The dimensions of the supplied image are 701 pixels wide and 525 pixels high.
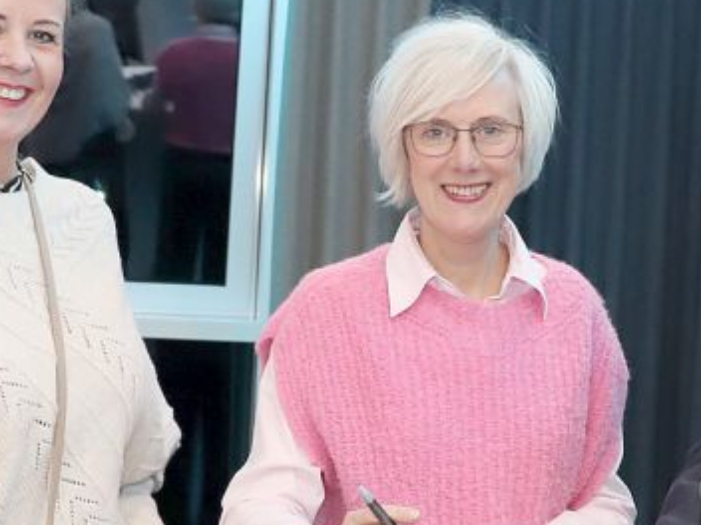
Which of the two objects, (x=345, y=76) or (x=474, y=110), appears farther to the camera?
(x=345, y=76)

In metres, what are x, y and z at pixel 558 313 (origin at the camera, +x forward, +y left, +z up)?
(2.15, -0.30, -0.07)

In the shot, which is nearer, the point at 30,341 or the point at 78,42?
the point at 30,341

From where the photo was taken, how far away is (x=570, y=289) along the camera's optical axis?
86.2 inches

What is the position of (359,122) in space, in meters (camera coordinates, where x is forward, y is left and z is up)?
(3.94, -0.02, 0.36)

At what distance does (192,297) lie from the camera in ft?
13.9

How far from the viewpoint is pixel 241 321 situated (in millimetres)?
4160

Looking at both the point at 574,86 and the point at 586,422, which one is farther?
the point at 574,86

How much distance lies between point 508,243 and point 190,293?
2131 millimetres

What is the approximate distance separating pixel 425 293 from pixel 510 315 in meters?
0.12

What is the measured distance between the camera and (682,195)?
4.07 meters

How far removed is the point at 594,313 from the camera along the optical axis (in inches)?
86.4

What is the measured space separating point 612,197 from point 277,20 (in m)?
1.02

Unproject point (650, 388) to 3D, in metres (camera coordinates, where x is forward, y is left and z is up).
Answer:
(4.02, -0.80, -0.34)

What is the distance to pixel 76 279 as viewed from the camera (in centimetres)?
207

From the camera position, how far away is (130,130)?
420 centimetres

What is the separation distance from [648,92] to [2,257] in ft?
8.06

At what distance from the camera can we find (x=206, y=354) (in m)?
4.24

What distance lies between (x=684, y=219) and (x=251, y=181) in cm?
119

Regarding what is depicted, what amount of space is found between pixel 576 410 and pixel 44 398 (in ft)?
2.37

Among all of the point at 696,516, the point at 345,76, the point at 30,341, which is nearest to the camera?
the point at 696,516

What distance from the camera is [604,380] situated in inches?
84.9

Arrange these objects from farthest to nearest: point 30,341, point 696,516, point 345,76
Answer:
1. point 345,76
2. point 30,341
3. point 696,516
